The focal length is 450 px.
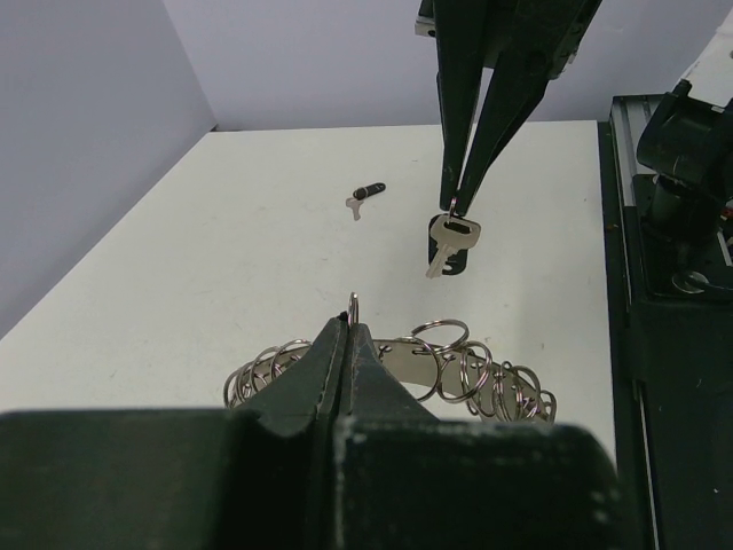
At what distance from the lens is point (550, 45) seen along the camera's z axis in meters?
0.164

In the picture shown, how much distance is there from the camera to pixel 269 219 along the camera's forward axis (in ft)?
2.099

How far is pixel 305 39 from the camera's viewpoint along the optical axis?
0.752 m

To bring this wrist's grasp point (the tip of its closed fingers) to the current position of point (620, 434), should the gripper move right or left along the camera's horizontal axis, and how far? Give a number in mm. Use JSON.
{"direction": "right", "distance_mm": 206}

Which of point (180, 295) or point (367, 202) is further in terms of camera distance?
point (367, 202)

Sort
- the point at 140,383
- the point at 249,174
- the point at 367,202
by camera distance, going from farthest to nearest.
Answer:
the point at 249,174, the point at 367,202, the point at 140,383

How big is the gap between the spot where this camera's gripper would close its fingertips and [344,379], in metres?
0.054

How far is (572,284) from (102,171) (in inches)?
27.07

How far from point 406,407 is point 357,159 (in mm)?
661

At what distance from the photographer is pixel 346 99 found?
80.7cm

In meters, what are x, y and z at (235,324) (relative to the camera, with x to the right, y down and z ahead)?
(-0.146, 0.051, 0.509)

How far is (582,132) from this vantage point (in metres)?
0.643

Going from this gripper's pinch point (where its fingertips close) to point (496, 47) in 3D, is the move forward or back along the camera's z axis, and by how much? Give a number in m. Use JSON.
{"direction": "forward", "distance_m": 0.028}

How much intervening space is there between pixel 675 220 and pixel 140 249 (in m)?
0.665

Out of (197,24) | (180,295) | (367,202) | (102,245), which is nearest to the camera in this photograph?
(180,295)

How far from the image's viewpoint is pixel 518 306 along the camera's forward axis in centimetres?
45.3

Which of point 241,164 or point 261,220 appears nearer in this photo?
point 261,220

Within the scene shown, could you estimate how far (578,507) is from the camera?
0.030m

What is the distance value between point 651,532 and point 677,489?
37mm

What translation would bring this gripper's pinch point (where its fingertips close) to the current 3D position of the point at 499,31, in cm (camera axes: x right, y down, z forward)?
(5.8, -11.4, 2.4)

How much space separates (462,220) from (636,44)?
591 mm

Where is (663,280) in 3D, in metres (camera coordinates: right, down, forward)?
(0.288, 0.000, 0.429)

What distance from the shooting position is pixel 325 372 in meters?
0.098

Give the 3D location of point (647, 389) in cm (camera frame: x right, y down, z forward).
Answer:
(23.5, 9.0, 37.0)

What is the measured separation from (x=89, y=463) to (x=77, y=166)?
30.16 inches

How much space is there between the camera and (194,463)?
0.032 metres

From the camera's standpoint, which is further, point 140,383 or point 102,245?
point 102,245
